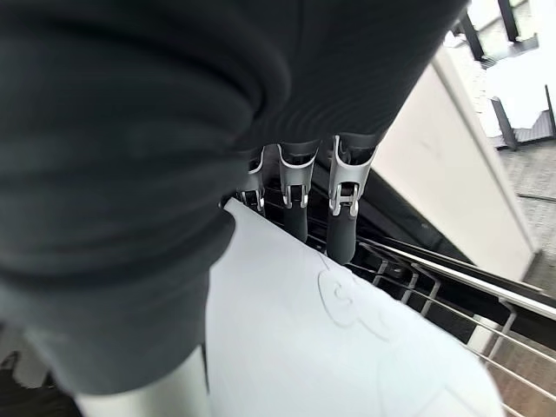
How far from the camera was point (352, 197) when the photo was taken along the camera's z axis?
13.4 centimetres

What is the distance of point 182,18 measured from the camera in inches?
1.61

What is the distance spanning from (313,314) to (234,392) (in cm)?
3.6

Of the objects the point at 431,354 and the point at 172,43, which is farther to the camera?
the point at 431,354

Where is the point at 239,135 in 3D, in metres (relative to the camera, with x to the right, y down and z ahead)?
(-0.006, -0.021, 0.067)

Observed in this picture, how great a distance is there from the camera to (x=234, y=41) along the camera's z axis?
0.048 metres

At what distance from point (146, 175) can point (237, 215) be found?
0.254ft

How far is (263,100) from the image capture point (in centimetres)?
6.5

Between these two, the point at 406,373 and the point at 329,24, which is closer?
the point at 329,24

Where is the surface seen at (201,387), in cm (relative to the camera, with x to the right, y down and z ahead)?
(-1.7, 4.4, 7.3)

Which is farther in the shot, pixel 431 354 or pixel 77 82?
pixel 431 354

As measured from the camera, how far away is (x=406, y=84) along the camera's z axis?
7.4 cm

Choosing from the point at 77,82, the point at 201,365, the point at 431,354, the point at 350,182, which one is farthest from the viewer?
the point at 350,182

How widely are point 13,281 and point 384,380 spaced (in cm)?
10.0

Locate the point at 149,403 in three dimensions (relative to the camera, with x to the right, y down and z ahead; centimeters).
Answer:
(-2.7, 4.2, 6.3)

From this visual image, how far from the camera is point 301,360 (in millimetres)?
85

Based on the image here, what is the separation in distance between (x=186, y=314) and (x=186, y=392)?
0.021 m

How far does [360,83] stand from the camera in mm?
70

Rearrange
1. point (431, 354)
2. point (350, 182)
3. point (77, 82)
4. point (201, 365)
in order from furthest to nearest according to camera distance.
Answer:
point (350, 182)
point (431, 354)
point (201, 365)
point (77, 82)

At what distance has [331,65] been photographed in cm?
6.2

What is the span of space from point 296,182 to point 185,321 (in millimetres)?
94

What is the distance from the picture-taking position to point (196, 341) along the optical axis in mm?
69

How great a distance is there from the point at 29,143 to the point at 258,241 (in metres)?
0.085
